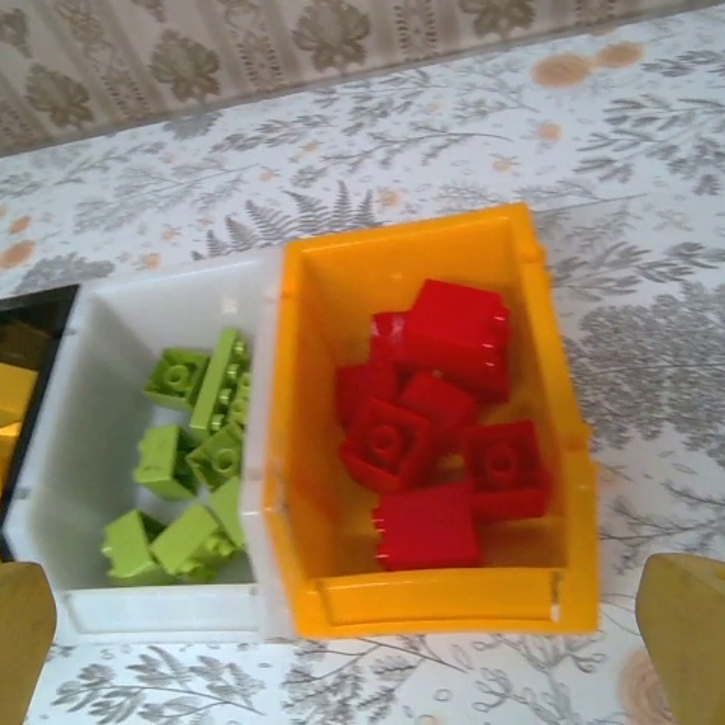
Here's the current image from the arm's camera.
Depth reading at the orange bin at pixel [536, 580], in cm?
roughly 22.0 centimeters
Which way, and how far, should the hand shift sideways to be centered on the green brick at pixel [174, 384], in cm?
9.4 centimeters left
The red lego at pixel [426, 527], left or right of the fingertips, and how much, in cm?
3.7 centimeters right
Tell me which way, left or right, the TCP should go for the white bin at pixel [73, 487].
left
Sideways adjustment for the orange bin at pixel [536, 580], in cm?
7.4 centimeters right
What depth would a depth sensor at the camera report for the green brick at pixel [174, 384], in cm?
roughly 34.0 centimeters
